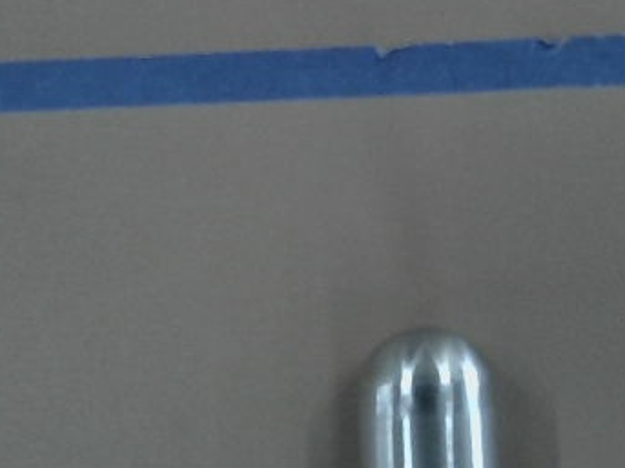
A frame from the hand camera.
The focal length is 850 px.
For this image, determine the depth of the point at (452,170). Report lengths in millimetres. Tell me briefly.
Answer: 162 mm.
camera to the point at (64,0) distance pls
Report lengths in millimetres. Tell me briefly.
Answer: I'd say 167 mm.
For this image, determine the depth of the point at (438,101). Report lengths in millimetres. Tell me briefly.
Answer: Maybe 162 mm.
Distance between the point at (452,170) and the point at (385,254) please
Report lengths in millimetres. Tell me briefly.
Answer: They're about 21 mm apart.
